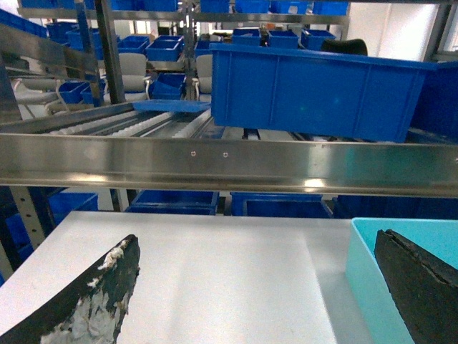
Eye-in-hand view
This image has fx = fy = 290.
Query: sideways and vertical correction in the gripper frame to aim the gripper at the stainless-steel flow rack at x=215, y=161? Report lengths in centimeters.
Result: 4.1 cm left and 15.8 cm down
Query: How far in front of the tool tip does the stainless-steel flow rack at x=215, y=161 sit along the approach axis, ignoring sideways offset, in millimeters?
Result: 369 mm
